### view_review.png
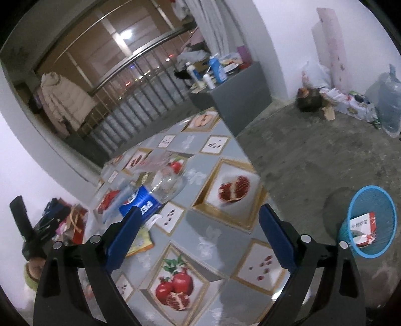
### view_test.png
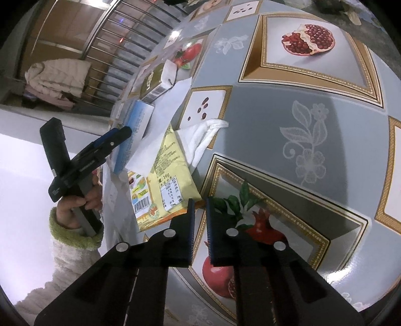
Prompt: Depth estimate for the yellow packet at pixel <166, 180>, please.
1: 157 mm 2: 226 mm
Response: 1

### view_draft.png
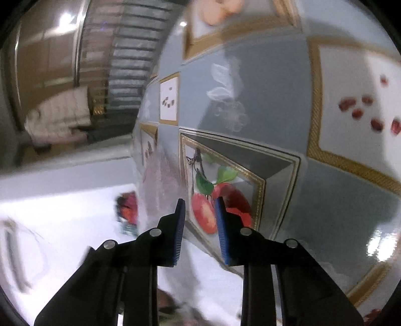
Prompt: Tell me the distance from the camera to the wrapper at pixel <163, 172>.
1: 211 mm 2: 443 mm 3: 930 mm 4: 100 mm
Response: 1

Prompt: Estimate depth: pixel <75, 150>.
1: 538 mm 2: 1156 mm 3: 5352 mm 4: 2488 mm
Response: 2

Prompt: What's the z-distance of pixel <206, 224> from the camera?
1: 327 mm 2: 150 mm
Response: 2

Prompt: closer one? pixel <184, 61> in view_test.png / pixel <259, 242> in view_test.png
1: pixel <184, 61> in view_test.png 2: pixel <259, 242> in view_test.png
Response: 2

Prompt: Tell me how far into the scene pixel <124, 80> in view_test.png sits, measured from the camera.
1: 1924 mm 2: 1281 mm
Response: 1

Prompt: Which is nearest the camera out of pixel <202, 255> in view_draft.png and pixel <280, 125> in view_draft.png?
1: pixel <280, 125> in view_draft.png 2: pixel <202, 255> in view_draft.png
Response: 1

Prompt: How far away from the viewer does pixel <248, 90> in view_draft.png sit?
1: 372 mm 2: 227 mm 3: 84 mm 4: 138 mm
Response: 3

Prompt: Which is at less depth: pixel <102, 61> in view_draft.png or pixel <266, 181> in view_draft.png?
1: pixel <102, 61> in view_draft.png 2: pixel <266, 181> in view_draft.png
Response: 2

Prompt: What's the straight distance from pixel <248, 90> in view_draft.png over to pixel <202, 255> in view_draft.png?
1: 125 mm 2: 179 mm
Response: 2

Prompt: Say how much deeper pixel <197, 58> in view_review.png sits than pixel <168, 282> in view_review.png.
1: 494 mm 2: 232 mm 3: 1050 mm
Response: 3

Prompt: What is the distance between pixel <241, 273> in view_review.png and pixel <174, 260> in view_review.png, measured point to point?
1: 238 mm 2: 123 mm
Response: 2

